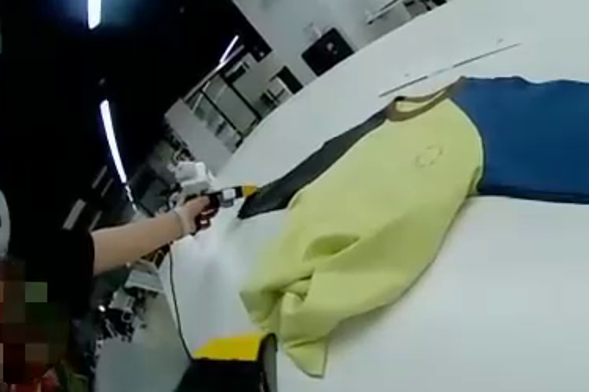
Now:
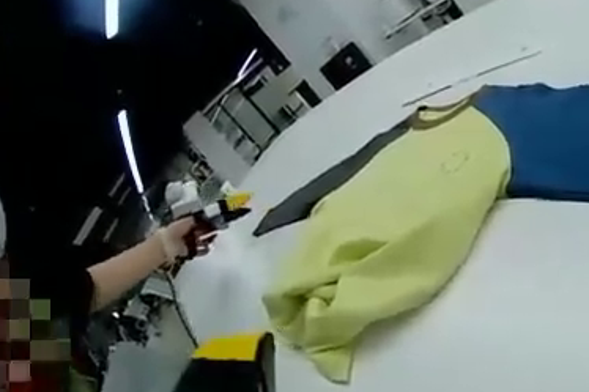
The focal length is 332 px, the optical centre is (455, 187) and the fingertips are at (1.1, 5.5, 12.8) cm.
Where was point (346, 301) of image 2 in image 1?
[319, 297]
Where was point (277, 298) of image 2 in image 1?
[255, 293]
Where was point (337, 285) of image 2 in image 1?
[311, 281]
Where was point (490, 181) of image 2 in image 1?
[463, 177]
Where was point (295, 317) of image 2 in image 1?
[271, 312]
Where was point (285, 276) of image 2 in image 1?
[262, 271]
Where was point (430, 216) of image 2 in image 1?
[403, 211]
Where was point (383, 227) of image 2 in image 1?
[357, 221]
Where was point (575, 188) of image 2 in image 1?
[549, 187]
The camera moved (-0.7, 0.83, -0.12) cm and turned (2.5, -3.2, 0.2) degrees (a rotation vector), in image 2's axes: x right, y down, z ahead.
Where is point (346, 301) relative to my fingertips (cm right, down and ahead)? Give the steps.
Match in image 1: (319, 297)
Lens distortion: too large to triangulate
Depth ≈ 23.7 cm
Right of the camera ≈ -8.5 cm
Down from the camera ≈ 8.8 cm
Offset = (right, down, depth) - fingertips = (-8.5, 8.8, 23.7) - (1.1, 5.5, 12.8) = (-9.6, 3.3, 10.9) cm
Between the fingers? no
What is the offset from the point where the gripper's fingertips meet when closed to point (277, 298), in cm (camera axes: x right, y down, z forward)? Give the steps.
Match in image 1: (255, 293)
Lens distortion: too large to triangulate
Depth ≈ 27.5 cm
Right of the camera ≈ -17.2 cm
Down from the camera ≈ 10.7 cm
Offset = (right, down, depth) - fingertips = (-17.2, 10.7, 27.5) - (1.1, 5.5, 12.8) = (-18.3, 5.2, 14.7) cm
Between the fingers? no
